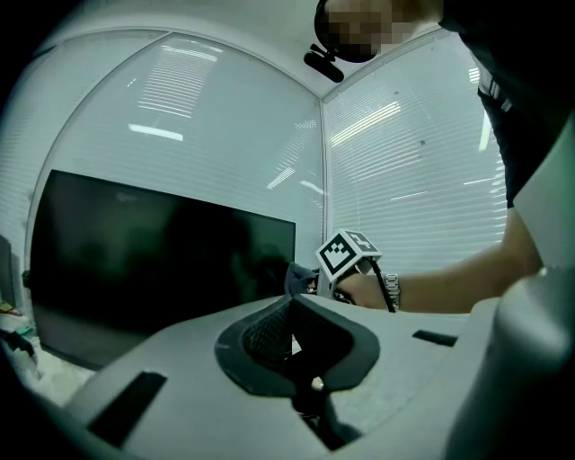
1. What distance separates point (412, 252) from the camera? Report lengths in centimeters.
About 37.2 cm.
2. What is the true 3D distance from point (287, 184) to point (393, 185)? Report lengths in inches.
Close to 18.0 in.
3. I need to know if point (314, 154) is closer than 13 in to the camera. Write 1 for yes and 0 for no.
0
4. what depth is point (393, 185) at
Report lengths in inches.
18.0 in.
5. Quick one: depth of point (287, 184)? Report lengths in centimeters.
About 60.0 cm.
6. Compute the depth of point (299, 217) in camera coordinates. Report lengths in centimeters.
Roughly 62.1 cm.
